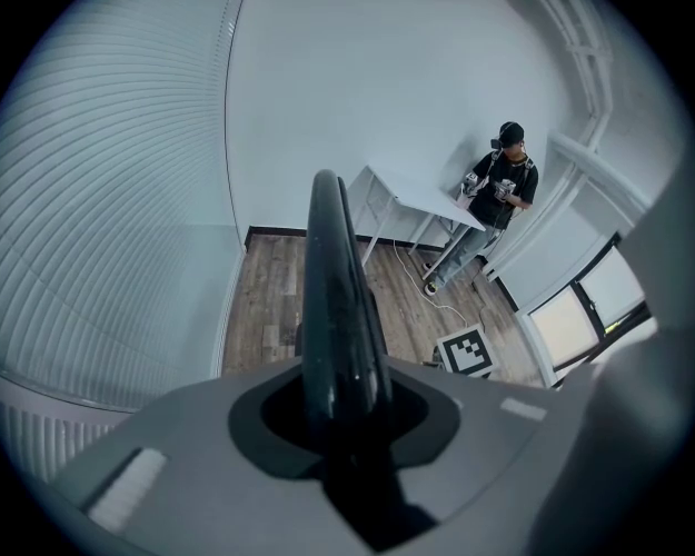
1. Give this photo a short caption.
Person standing by a white table
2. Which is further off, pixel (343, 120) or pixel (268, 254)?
pixel (268, 254)
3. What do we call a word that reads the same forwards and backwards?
It is called a palindrome.
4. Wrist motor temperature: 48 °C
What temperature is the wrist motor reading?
48 °C
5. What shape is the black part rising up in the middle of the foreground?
It is long and narrow with a rounded top.
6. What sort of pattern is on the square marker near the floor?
It has a blocky black and white pattern, like a fiducial tag.
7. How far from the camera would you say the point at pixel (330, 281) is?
0.09 m
